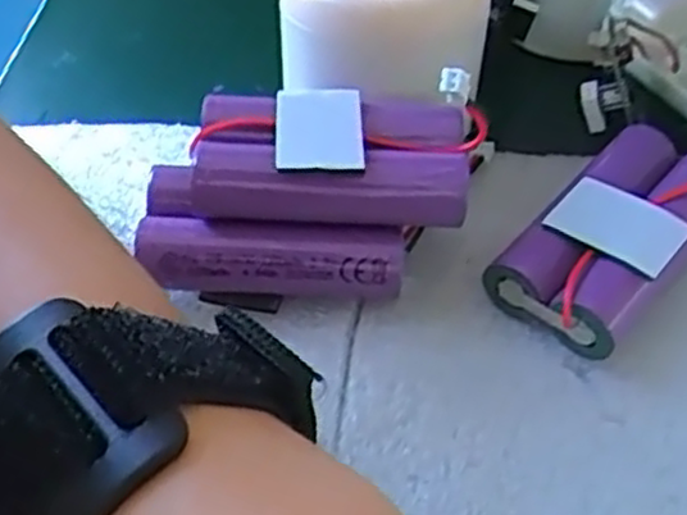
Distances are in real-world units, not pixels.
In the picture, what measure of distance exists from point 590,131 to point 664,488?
0.109m

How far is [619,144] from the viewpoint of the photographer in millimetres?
252

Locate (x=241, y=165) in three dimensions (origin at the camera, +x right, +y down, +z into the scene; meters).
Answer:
(-0.024, -0.022, 0.219)

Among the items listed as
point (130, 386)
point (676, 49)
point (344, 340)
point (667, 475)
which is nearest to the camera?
point (130, 386)

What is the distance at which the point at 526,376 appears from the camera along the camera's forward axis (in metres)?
0.220

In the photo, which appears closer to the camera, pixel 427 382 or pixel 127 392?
pixel 127 392

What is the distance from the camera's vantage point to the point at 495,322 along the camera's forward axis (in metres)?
0.232

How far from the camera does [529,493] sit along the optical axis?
0.198 meters

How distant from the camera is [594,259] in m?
0.220

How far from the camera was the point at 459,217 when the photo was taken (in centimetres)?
22.1

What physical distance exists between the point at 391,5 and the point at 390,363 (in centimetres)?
9.0

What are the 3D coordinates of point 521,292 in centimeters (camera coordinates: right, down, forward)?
(4.3, 0.9, 22.4)

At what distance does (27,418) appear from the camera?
13.2 centimetres

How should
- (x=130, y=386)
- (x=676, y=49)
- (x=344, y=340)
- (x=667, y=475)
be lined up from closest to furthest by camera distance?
(x=130, y=386), (x=667, y=475), (x=344, y=340), (x=676, y=49)

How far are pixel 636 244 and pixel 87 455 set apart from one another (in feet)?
0.465

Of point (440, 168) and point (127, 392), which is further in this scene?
point (440, 168)

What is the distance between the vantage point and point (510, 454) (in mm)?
205

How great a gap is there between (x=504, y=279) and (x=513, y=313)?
1.1 cm

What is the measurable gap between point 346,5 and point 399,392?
9.8 centimetres

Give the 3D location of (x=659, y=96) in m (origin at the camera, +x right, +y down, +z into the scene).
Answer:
(0.093, -0.047, 0.272)

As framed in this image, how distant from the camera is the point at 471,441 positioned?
0.682 feet

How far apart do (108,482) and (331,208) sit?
10.7 centimetres

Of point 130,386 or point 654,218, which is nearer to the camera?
point 130,386
